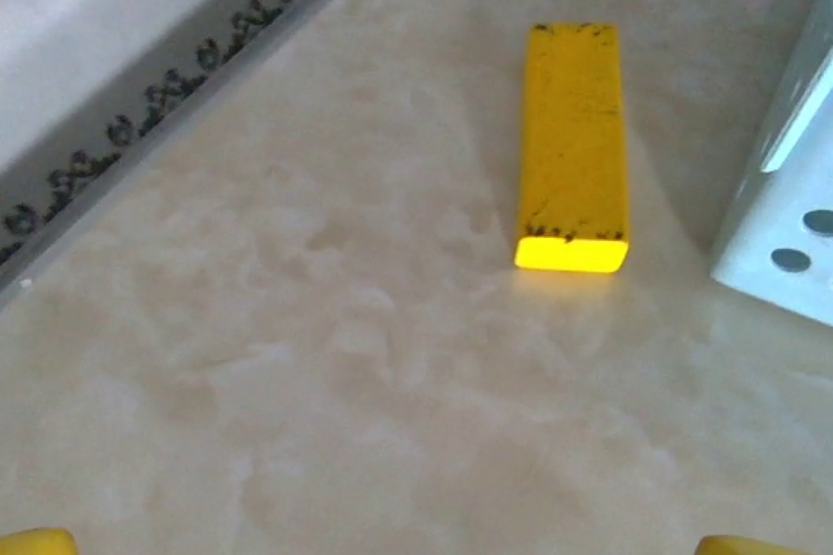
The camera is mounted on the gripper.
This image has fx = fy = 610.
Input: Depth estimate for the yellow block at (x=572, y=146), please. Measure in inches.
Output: About 7.2in.
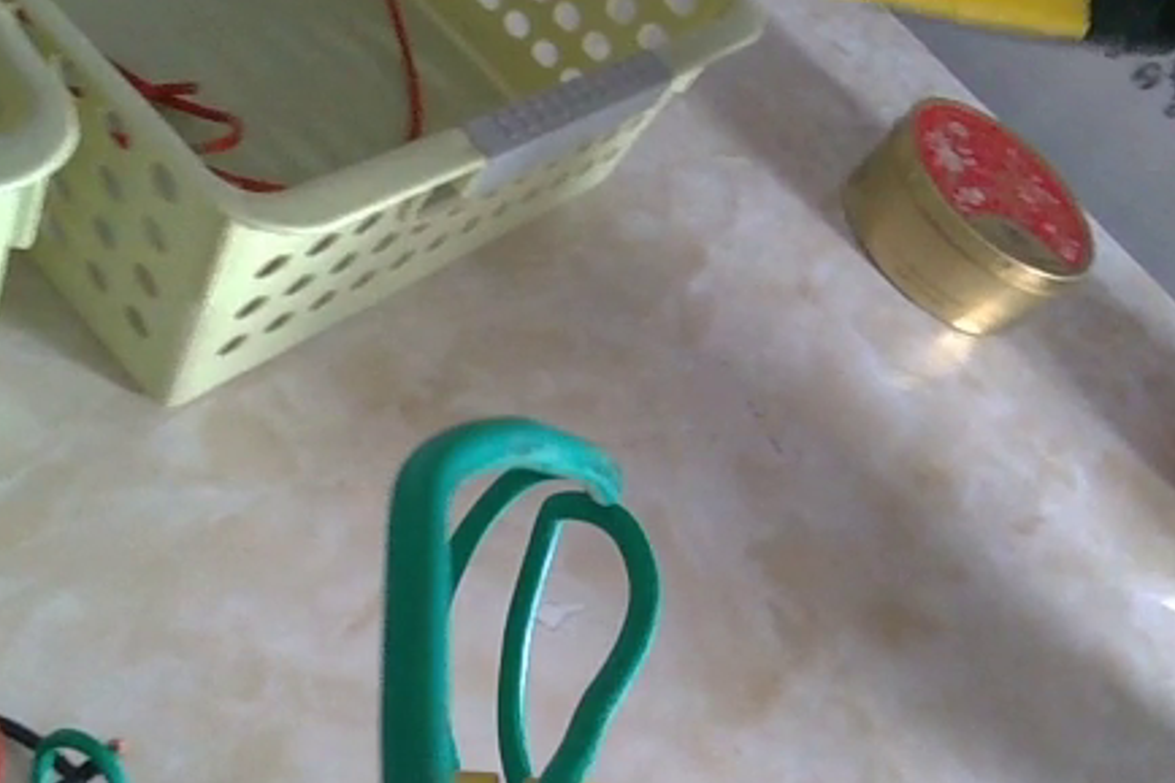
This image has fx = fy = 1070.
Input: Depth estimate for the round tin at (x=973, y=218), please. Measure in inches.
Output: About 16.1in.
